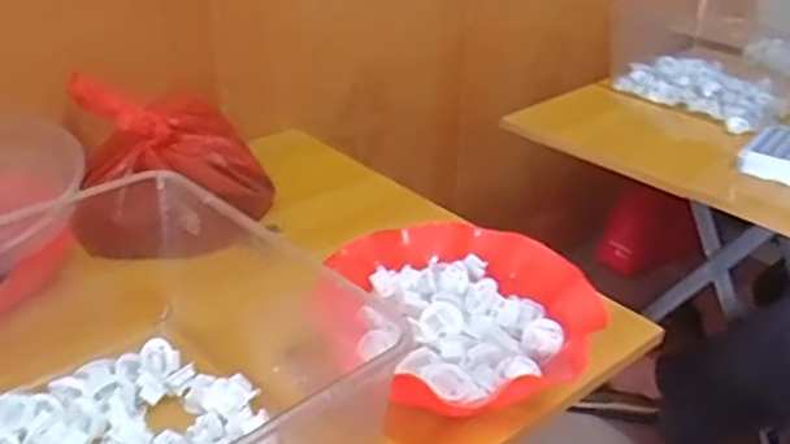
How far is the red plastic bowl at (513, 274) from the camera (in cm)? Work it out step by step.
Edge pixels: (329, 267), (577, 267)
Real span ≈ 21.0 cm
Apparent span = 577 − 329 = 248 px
Focal length ≈ 720 px
Depth = focal length × real span ÷ apparent span = 720 × 21.0 ÷ 248 = 61.0 cm
